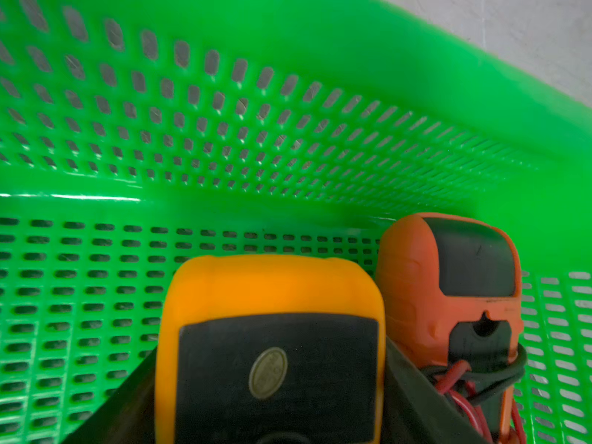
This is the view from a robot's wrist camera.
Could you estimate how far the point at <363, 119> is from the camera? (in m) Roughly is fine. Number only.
0.09

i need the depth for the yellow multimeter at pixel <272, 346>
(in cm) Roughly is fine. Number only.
7

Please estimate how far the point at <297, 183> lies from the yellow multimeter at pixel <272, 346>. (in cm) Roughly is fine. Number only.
7

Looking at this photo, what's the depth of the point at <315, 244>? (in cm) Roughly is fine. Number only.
15

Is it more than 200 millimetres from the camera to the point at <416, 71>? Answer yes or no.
No

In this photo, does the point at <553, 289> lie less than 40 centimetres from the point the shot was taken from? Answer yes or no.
Yes

